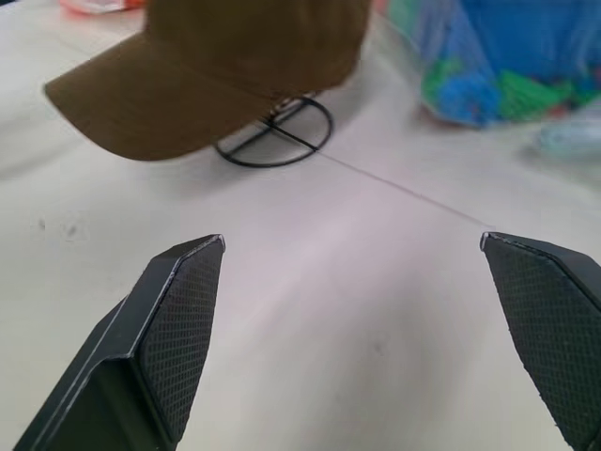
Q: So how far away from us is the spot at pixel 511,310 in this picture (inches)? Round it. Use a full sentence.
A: Looking through the camera, the spot at pixel 511,310 is about 4 in away.
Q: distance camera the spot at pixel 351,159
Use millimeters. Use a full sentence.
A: Relative to the camera, the spot at pixel 351,159 sits at a depth of 339 mm.
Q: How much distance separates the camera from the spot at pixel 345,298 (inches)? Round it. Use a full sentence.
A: From the viewpoint of this photo, the spot at pixel 345,298 is 10 in away.
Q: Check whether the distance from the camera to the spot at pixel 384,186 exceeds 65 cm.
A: No
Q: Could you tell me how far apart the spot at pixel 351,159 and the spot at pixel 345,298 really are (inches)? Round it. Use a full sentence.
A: As the crow flies, the spot at pixel 351,159 to the spot at pixel 345,298 is 6 in.
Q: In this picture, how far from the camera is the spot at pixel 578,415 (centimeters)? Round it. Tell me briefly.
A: The depth of the spot at pixel 578,415 is 7 cm.
